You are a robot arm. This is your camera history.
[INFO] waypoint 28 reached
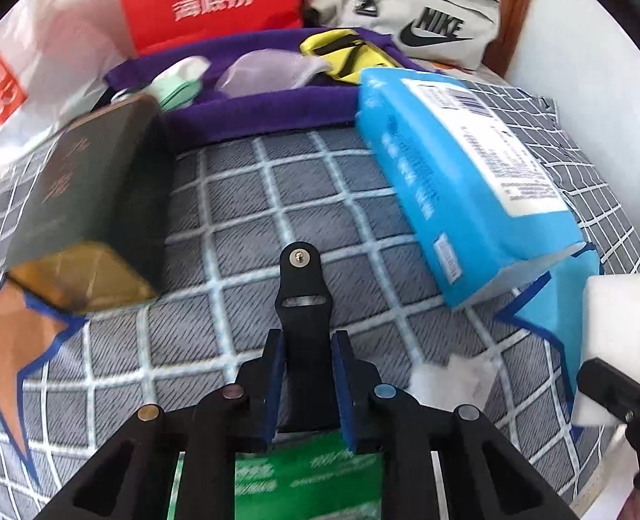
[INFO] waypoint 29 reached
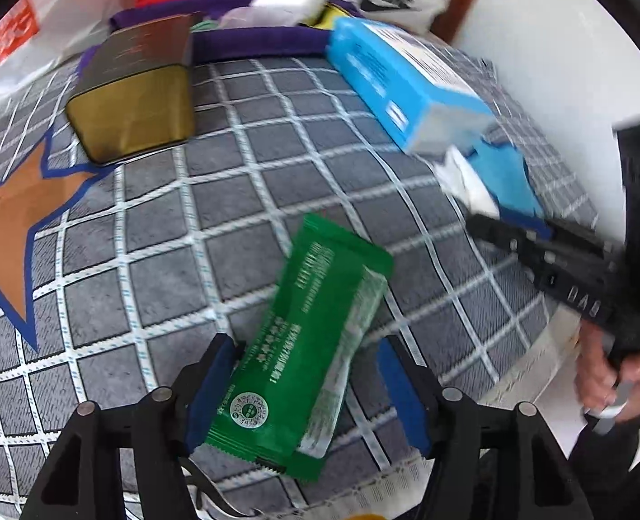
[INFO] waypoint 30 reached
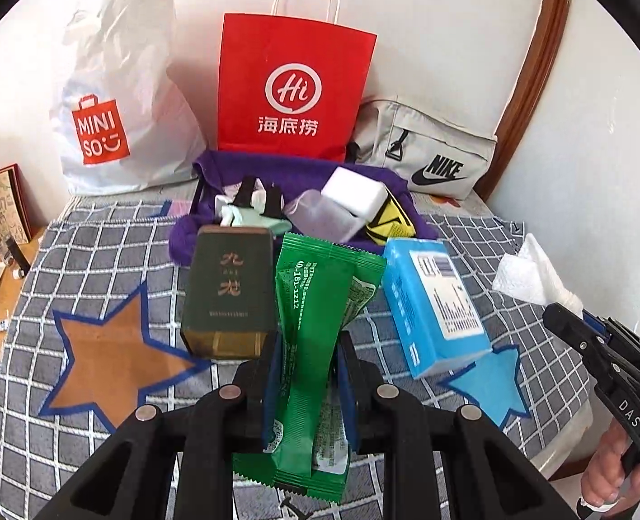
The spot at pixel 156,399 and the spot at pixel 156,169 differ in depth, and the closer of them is the spot at pixel 156,399.
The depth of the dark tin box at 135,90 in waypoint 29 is 10.6 cm.
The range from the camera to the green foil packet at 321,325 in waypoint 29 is 12.6 cm.
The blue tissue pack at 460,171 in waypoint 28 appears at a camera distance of 10.7 cm.
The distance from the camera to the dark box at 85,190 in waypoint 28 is 8.4 cm.
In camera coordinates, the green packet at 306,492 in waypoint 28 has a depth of 8.5 cm.
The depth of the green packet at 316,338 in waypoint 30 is 11.4 cm.
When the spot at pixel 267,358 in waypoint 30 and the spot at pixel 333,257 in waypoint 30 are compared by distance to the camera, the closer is the spot at pixel 267,358 in waypoint 30.
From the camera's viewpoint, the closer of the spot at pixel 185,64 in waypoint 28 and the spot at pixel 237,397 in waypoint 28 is the spot at pixel 237,397 in waypoint 28.
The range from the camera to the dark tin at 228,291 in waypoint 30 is 22.0 cm.
